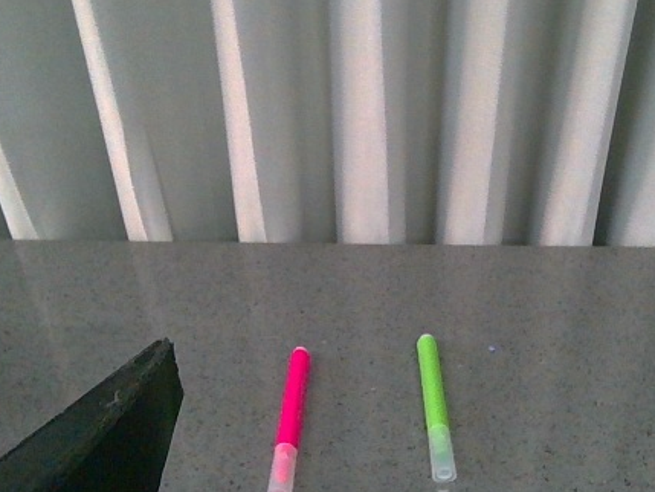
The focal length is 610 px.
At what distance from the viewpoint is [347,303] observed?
57.4 centimetres

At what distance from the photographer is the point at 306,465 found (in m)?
0.415

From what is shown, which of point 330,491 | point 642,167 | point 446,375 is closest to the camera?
point 330,491

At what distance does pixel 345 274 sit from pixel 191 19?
0.291 m

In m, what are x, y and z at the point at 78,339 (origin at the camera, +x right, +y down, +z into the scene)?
(-0.217, 0.082, 0.548)

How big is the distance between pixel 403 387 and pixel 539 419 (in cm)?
10.3

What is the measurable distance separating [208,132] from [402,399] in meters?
0.358

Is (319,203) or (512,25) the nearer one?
(512,25)

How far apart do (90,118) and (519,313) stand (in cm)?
48.6

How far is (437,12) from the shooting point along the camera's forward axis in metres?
0.575

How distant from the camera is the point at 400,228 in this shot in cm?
67.6

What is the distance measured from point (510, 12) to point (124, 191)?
42.9 cm

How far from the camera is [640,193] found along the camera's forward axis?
61.1 centimetres

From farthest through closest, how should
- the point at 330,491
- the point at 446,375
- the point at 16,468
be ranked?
the point at 446,375 > the point at 330,491 > the point at 16,468

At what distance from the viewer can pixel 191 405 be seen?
47.0 centimetres

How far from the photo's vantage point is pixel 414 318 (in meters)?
0.548

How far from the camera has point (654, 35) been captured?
536mm

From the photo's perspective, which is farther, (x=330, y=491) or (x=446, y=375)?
(x=446, y=375)

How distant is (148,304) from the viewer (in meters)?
0.587

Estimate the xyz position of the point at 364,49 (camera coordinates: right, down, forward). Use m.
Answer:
(0.034, -0.182, 0.557)

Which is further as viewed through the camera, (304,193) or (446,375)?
(304,193)

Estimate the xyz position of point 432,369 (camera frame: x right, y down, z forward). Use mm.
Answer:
(83, 96, 474)

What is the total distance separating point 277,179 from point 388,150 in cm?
12.5
